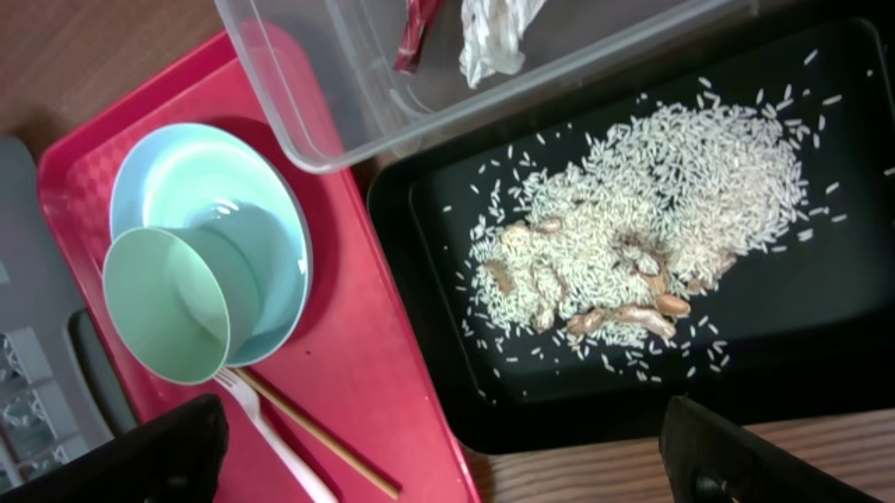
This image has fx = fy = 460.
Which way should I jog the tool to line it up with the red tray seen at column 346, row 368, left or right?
left

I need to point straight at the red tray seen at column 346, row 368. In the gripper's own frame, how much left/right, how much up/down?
left by 2.9 inches, then down by 5.9 inches

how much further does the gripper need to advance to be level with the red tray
approximately 7.9 inches

